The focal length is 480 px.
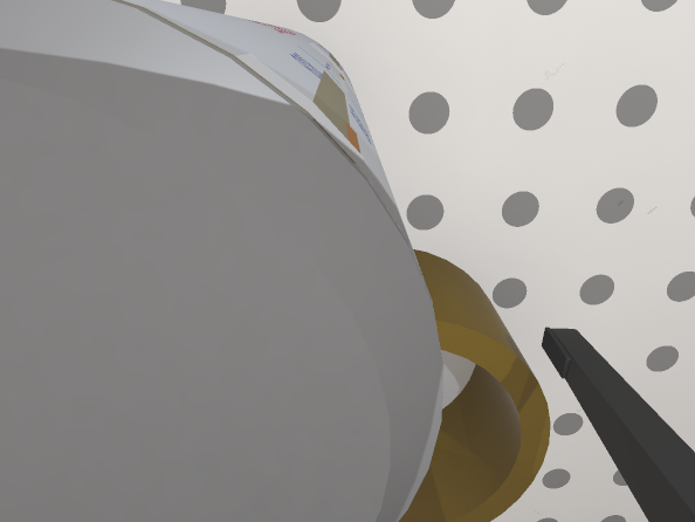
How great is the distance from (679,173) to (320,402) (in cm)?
17.8

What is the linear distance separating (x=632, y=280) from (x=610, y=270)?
1.0cm

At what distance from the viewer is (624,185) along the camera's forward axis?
6.39 inches

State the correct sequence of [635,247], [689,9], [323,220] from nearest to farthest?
[323,220]
[689,9]
[635,247]

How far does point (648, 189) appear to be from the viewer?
0.16 m

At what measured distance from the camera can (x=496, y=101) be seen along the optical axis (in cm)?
15.0

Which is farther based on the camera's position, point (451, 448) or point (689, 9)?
point (451, 448)

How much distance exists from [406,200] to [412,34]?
0.165ft

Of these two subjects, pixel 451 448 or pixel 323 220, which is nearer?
pixel 323 220

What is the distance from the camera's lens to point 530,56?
0.14m

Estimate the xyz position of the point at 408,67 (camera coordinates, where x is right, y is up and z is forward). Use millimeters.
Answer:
(18, 58, 145)

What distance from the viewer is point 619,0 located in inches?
5.48

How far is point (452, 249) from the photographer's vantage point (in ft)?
0.56

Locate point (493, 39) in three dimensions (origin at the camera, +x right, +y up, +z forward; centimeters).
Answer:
(4.3, 6.5, 14.3)

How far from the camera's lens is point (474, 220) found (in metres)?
0.17

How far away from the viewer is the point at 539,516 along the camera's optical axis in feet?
0.75

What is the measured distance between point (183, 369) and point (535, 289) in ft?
0.56
